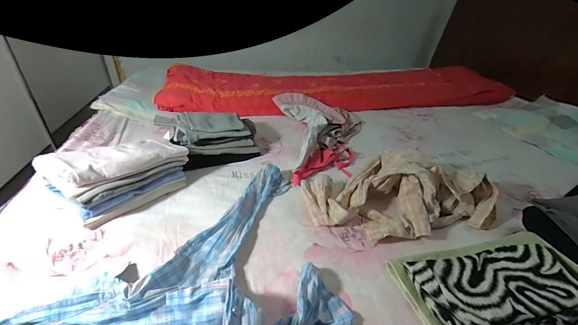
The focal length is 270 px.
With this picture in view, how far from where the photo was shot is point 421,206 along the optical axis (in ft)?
2.064

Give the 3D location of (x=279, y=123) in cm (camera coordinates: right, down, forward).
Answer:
(-4.0, -15.8, 108.3)

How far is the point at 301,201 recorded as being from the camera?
694 millimetres

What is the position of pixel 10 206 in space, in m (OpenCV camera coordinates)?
(-0.598, 0.095, 0.570)

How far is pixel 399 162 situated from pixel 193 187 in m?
0.564

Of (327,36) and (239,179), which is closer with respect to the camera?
(239,179)

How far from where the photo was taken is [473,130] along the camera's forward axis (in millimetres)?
1300

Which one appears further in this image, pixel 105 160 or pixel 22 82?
pixel 22 82

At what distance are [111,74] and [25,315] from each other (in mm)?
1791

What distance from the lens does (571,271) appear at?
1.617 feet

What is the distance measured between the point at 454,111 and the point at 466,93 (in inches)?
3.93

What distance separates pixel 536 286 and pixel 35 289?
2.821ft

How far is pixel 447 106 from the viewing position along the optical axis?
1.330 metres

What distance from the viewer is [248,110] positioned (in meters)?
1.135

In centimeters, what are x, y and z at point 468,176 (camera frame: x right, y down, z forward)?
(46.6, 3.6, 69.2)

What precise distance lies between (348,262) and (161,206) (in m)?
0.451

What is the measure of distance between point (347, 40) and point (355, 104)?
96.5 cm

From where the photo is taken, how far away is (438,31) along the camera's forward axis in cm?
186.4

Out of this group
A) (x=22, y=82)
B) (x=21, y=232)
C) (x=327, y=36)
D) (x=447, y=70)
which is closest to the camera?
(x=21, y=232)

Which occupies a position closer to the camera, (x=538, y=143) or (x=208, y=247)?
(x=208, y=247)

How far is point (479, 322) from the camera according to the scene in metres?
0.413

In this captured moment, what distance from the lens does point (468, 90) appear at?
125.4 cm

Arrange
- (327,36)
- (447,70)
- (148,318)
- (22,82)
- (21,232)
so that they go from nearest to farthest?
(148,318) < (21,232) < (22,82) < (447,70) < (327,36)
